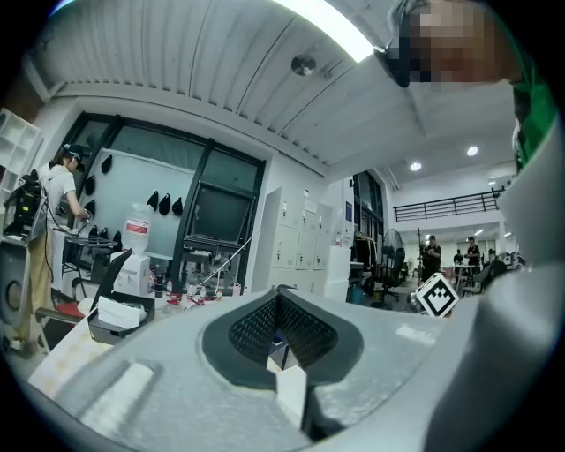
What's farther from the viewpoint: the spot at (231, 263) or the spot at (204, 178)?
The spot at (231, 263), I'd say.

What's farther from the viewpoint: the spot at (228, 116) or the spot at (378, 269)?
The spot at (378, 269), I'd say.

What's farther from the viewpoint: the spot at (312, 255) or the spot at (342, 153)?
The spot at (342, 153), I'd say.

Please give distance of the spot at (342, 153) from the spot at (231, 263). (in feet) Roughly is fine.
Around 9 ft, point to point.

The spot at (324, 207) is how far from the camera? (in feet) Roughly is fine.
I'd say 6 ft.

